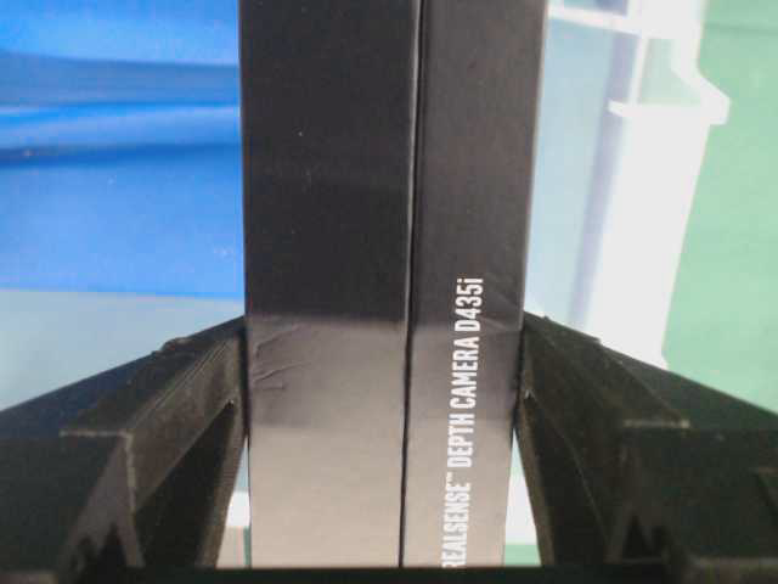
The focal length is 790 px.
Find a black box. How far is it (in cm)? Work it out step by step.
Location: (328, 66)
Opposite edges: (247, 283), (409, 283)
Size in the image = 409 - 247 = 162 px
Real size ~ 2.6 cm
Depth = focal length * real size / size in the image = 790 * 2.6 / 162 = 12.7 cm
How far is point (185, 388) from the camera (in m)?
0.11
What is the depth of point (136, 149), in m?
0.32
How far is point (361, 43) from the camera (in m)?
0.12
